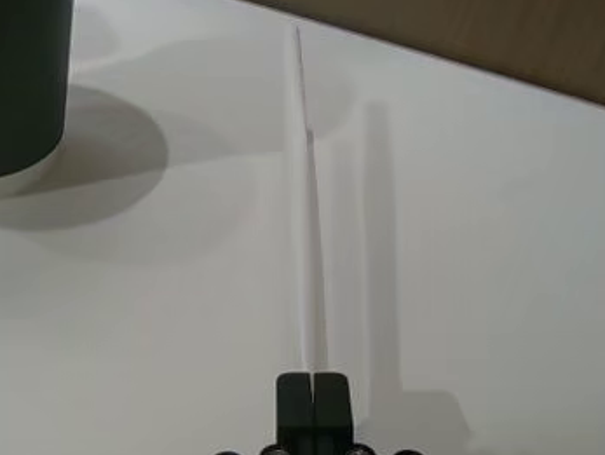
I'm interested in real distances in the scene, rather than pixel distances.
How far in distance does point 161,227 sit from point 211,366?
6.4cm

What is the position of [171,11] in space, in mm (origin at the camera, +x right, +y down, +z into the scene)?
(-69, -113, 369)

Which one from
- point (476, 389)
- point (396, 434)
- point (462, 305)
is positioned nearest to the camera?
point (396, 434)

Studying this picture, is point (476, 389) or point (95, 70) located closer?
point (476, 389)

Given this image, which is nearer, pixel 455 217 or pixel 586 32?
pixel 455 217

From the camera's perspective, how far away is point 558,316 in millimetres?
259

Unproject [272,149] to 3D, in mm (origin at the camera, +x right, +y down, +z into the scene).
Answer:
(-13, -33, 296)

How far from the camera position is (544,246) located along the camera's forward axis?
286 mm

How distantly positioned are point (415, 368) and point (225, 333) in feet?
0.208

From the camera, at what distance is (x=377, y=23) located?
14.91 inches

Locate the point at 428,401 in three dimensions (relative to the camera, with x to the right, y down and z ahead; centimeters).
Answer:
(4.0, 5.6, 21.6)

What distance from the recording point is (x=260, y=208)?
266 mm

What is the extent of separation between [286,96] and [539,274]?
136mm

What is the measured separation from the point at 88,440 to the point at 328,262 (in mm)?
108

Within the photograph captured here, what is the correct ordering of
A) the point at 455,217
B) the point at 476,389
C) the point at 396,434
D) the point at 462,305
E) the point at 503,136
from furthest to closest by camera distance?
the point at 503,136
the point at 455,217
the point at 462,305
the point at 476,389
the point at 396,434

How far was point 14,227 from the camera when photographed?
0.765 ft

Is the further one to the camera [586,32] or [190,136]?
[586,32]

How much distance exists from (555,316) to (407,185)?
3.17 inches

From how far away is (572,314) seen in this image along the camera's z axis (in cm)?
26.2

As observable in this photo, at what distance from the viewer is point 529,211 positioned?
30.1 centimetres

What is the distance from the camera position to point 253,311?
8.94 inches

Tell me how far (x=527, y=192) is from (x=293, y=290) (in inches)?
5.13

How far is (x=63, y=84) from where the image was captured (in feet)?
0.787
